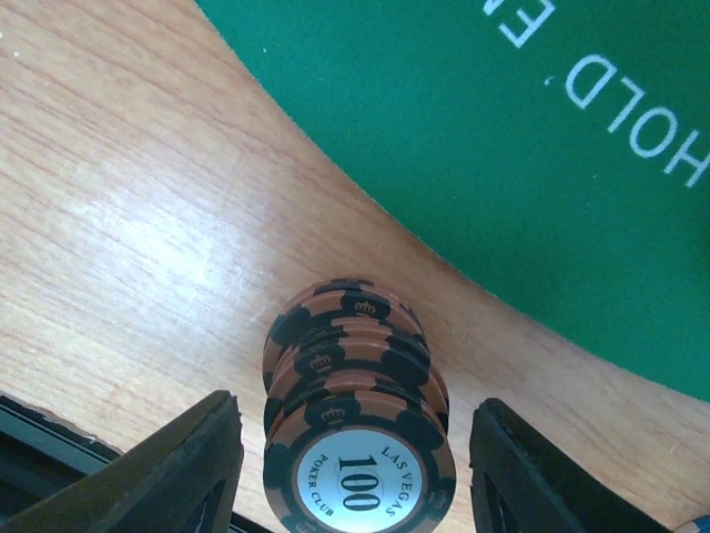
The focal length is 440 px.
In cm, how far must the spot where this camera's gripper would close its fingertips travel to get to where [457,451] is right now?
3.8

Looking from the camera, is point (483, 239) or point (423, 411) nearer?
point (423, 411)

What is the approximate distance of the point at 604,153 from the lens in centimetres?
9.5

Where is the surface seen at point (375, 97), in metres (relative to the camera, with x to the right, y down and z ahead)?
(0.004, -0.036, 0.093)

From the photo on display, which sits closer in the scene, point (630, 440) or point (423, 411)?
point (423, 411)

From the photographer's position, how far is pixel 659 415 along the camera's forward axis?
0.371 feet

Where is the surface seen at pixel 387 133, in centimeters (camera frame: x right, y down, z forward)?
(0.7, -2.9, 9.5)

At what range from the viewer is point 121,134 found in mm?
99

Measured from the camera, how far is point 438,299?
4.20 inches

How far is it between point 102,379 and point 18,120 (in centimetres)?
6.6

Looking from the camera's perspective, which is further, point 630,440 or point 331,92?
point 630,440

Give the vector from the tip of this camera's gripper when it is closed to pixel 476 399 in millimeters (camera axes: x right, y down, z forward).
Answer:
(31, 1, 18)

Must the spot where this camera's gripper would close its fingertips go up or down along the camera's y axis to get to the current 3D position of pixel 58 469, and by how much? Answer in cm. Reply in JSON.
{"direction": "down", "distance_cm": 2.7}

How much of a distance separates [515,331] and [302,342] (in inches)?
2.13

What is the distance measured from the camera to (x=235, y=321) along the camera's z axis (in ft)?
0.359

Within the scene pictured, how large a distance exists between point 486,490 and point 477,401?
0.030 metres

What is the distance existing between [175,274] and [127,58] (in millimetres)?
50

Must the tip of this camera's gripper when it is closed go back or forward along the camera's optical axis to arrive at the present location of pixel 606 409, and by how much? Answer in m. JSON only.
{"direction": "forward", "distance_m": 0.018}

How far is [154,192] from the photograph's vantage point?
0.102m

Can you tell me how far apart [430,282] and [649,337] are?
0.055 m

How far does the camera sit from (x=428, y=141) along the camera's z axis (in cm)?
9.5

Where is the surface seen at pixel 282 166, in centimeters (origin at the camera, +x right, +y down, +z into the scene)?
(-1.7, -2.3, 9.9)

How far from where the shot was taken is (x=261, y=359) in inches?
4.41

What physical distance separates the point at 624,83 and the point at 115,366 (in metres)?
0.138

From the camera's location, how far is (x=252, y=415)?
0.116 meters
